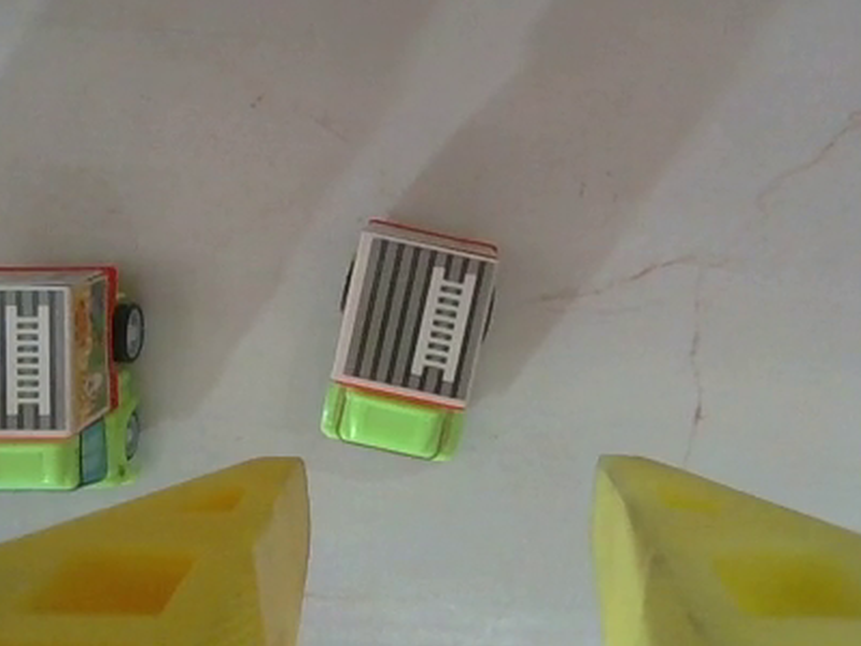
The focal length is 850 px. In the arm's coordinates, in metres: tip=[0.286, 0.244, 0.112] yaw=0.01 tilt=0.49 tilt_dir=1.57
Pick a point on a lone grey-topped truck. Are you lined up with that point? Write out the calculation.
Lone grey-topped truck: pixel (414, 360)
Where the gripper would land: (449, 389)
Error right in the image: about -0.007 m
Error up in the image: about 0.006 m
Image right, in the arm's axes = (cos(yaw), sin(yaw)) = (cos(0.01), sin(0.01)) = (1.000, 0.010)
Image up, in the arm's axes = (-sin(yaw), cos(yaw)) = (-0.010, 1.000)
Move = error right * image right + error up * image up = -0.007 * (1.000, 0.010) + 0.006 * (-0.010, 1.000) = (-0.007, 0.006) m
Target = tip + move = (0.286, 0.244) + (-0.007, 0.006) = (0.279, 0.250) m
Distance to move = sqrt((-0.007)^2 + 0.006^2) = 0.009 m
Lined up (within 0.02 m)? 0.009 < 0.02, so yes
